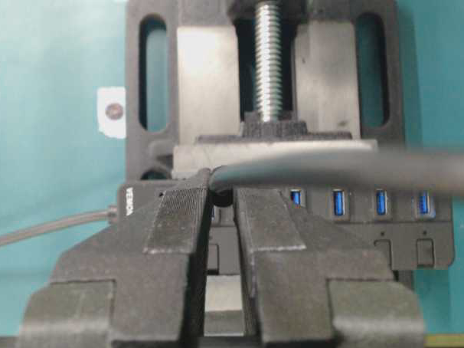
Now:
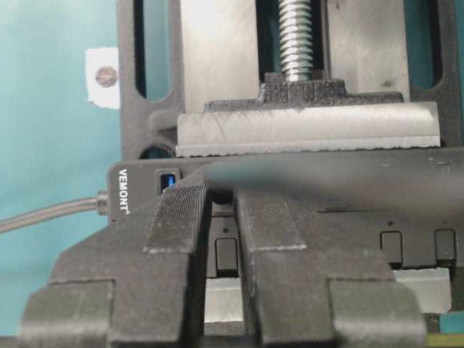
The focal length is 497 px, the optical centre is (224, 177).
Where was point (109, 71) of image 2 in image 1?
[116, 107]
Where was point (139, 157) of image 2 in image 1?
[140, 178]
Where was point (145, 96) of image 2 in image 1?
[146, 129]
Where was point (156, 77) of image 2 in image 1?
[156, 112]
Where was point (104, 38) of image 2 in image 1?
[114, 80]
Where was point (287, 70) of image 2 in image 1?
[261, 112]
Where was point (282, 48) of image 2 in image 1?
[258, 94]
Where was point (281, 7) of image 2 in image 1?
[257, 62]
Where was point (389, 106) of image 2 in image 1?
[340, 142]
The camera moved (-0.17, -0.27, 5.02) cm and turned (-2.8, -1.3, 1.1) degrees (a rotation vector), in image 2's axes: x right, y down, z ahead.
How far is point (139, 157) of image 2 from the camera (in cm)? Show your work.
Same point in image 1: (140, 178)
Lens distortion: small
With the camera's turn undone = (140, 178) rotated by (2.8, 1.3, -1.1) degrees = (151, 155)
Disparity in x = 151 - 139 = 12 px
Pixels from centre = 151 - 224 = -73 px
Depth = (focal length · move right - pixels from centre · move ahead) / disparity = (497 · (-0.17) - (-73) · 5.02) / 12 = (-84.49 - (-366.46)) / 12 = 281.97 / 12 = 23.5 cm
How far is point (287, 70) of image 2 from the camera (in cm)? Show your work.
Same point in image 1: (261, 112)
Lens distortion: small
With the camera's turn undone = (261, 112) rotated by (2.8, 1.3, -1.1) degrees = (271, 86)
Disparity in x = 271 - 287 = -16 px
Pixels from centre = 271 - 224 = 47 px
Depth = (focal length · move right - pixels from centre · move ahead) / disparity = (497 · (-0.17) - 47 · 5.02) / (-16) = (-84.49 - 235.94) / (-16) = -320.43 / (-16) = 20.0 cm
